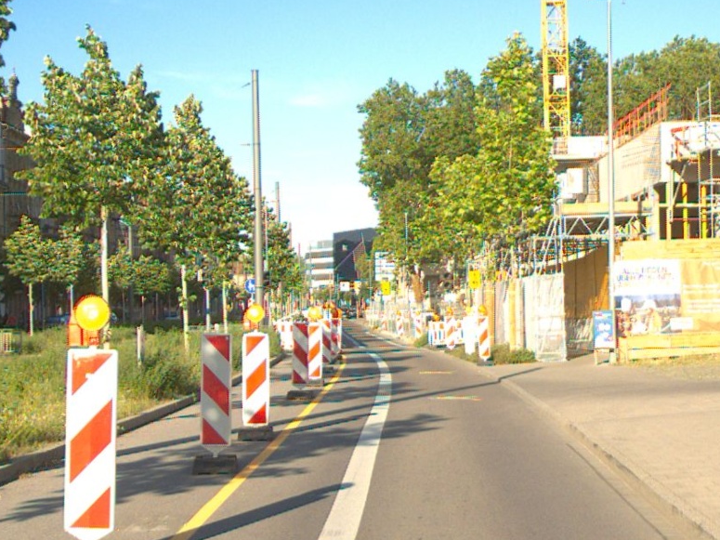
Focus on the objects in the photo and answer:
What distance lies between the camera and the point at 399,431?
1913 cm

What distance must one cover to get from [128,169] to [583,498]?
1476cm

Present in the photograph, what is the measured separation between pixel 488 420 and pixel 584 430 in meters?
3.61

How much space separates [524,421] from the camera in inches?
812

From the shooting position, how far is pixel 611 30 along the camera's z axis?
119 ft

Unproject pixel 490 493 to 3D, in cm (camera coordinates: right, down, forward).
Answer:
(113, 183, 1282)

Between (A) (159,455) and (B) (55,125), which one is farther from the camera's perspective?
(B) (55,125)

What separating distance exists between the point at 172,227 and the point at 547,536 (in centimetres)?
2569

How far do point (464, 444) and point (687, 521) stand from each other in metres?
6.94

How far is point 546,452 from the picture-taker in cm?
1629

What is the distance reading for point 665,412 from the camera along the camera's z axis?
20.1m

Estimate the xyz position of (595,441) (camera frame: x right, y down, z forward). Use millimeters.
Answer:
(2603, 1801, 16406)

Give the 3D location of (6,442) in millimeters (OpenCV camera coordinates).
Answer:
(-3654, 1709, 15876)

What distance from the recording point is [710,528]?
9877 mm

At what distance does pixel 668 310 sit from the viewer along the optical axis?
3576 centimetres

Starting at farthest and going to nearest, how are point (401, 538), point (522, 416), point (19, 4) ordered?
point (522, 416) → point (19, 4) → point (401, 538)

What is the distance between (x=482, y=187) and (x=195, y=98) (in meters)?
10.1

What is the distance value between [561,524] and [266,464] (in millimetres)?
4912

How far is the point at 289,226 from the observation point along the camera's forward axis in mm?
69771

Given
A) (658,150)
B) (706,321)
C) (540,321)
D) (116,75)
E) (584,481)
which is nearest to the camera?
(584,481)

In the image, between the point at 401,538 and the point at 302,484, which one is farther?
the point at 302,484

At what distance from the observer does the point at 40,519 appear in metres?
11.4

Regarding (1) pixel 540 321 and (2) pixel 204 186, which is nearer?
(2) pixel 204 186
